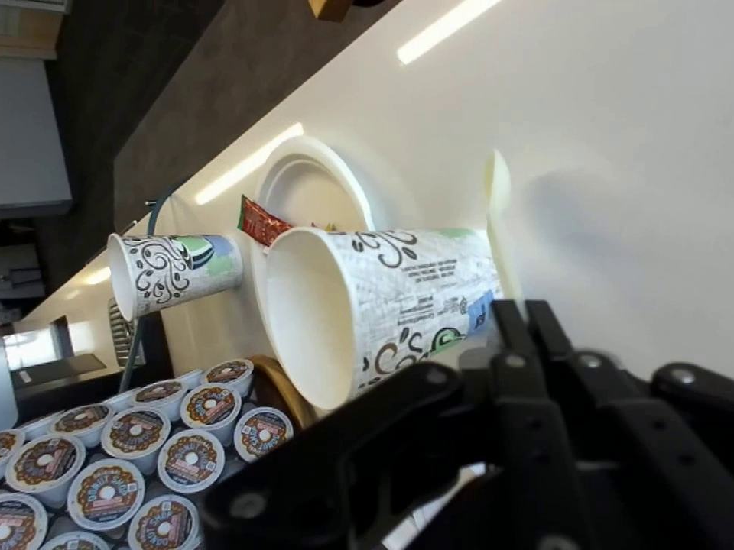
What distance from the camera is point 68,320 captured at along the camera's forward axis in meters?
1.855

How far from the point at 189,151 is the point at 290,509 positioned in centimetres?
340.3

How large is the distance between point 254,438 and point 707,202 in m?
0.409

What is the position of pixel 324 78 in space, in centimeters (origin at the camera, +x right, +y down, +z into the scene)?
(-3.1, -14.9, 43.1)

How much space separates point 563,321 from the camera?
0.285 m

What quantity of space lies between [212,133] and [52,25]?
3433mm

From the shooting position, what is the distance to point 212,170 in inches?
25.53

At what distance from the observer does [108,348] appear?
139.0 cm

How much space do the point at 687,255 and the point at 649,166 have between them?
4.2cm

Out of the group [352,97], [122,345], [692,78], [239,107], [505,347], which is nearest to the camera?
[505,347]

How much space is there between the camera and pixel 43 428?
19.23 inches

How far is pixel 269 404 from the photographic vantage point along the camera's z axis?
537 mm

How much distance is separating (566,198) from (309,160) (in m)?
0.228

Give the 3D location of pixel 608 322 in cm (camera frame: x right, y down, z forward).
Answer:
(11.7, 2.3, 26.3)

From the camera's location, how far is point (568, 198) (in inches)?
10.65

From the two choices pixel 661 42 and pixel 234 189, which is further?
pixel 234 189

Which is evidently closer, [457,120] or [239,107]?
[457,120]

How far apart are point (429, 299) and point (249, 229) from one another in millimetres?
307

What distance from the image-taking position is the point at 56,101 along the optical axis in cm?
602.4

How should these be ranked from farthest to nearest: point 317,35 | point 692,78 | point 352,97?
point 317,35 → point 352,97 → point 692,78

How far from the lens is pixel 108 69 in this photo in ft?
14.121

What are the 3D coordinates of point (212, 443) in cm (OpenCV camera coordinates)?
(-13.0, 14.2, 48.7)

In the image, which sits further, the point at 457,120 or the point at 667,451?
the point at 457,120
